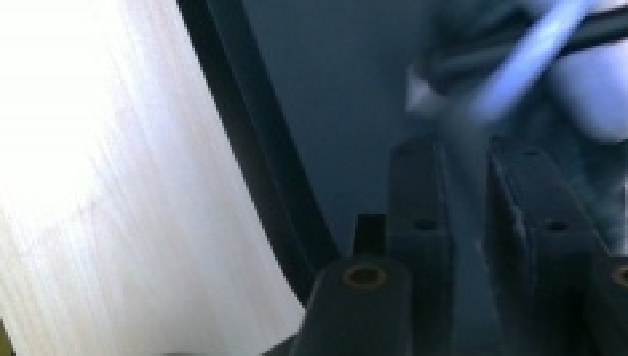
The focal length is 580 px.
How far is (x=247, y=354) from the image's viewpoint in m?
0.304

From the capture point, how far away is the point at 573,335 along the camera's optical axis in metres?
0.073

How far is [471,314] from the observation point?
0.897ft

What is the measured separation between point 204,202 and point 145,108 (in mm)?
53

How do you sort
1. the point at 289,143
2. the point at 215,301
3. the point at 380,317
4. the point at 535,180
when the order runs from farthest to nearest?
the point at 215,301 > the point at 289,143 > the point at 535,180 > the point at 380,317

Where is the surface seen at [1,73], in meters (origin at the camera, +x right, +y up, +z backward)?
(-0.151, 0.052, -0.312)

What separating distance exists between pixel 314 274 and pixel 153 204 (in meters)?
0.086

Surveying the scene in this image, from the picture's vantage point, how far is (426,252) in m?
0.075

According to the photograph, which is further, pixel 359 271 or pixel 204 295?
pixel 204 295

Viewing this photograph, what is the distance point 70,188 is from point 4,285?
6.3 cm

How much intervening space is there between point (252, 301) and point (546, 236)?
0.789ft

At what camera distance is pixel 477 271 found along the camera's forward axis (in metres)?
0.268

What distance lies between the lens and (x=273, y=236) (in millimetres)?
292

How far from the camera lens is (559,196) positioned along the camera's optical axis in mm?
82

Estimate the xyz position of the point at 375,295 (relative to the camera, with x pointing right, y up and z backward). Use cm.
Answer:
(0.7, -1.3, -6.6)

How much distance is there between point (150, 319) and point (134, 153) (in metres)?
0.084

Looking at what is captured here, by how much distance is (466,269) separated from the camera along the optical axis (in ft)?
0.885

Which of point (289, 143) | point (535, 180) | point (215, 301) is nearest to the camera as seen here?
point (535, 180)

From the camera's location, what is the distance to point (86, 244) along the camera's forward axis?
0.315m

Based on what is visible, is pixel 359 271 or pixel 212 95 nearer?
pixel 359 271

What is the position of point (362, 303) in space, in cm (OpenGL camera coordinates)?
(0.6, -1.4, -6.5)

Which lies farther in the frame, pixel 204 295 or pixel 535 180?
pixel 204 295

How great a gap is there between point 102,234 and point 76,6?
11.2 cm
